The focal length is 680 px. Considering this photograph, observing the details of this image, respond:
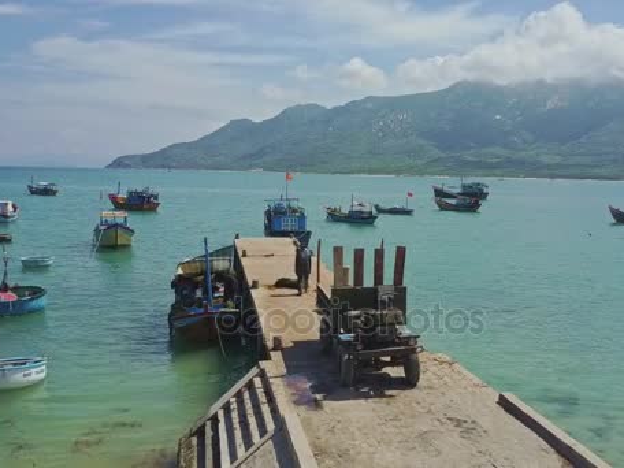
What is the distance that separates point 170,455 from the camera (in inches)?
606

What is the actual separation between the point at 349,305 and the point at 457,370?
3.03 meters

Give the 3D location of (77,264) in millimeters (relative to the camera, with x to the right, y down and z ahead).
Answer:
(-14945, 1973, 44352)

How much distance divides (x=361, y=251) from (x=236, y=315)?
8670 millimetres

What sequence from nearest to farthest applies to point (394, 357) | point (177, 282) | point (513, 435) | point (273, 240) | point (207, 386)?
1. point (513, 435)
2. point (394, 357)
3. point (207, 386)
4. point (177, 282)
5. point (273, 240)

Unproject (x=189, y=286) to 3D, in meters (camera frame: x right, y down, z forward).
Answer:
(-5.02, 2.17, 28.31)

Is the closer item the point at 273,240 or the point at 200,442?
the point at 200,442

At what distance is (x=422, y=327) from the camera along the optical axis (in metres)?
26.6

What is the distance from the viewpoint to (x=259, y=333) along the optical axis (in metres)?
19.9

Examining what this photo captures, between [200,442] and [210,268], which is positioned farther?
[210,268]

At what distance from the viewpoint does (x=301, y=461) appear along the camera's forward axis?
10290 millimetres

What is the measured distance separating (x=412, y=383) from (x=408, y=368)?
1.28 feet

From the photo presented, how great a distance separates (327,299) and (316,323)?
285cm

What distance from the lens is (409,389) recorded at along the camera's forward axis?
46.4 feet

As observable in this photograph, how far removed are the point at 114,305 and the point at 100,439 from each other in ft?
52.7

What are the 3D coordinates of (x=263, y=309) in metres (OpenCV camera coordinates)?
(-1.50, 2.36, 21.26)

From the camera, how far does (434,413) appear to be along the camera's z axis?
1279 centimetres

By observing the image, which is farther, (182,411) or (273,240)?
(273,240)

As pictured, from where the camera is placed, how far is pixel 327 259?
46388mm

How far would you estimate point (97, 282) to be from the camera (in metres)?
37.9

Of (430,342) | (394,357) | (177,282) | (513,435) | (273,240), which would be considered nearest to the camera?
(513,435)

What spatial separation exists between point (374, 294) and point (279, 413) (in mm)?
3639

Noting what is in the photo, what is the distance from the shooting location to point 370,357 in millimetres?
13837
